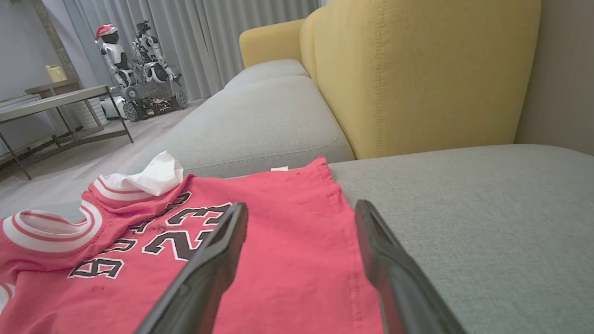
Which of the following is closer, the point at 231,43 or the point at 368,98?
the point at 368,98

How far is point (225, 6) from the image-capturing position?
330.6 centimetres

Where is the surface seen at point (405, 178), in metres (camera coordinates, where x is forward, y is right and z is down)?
(0.328, 0.133, 0.015)

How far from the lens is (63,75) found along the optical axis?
2.586 m

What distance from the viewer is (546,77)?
45.8 centimetres

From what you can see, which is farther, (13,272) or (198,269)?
(13,272)

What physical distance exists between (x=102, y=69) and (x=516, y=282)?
4349 mm

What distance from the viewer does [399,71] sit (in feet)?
1.546

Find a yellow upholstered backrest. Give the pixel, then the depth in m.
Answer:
(416,64), 0.463 m

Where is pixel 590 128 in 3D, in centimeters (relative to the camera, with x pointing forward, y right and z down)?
(39.8, 45.5, -6.2)

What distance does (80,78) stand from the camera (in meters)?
3.104

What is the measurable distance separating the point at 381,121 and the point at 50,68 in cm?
330.7

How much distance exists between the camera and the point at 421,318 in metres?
0.059

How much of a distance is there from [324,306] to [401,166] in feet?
0.811

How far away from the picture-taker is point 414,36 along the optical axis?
1.464 ft

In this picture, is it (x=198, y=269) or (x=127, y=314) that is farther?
(x=127, y=314)

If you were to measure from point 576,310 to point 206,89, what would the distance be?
3.941 metres

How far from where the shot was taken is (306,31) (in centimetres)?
176.4
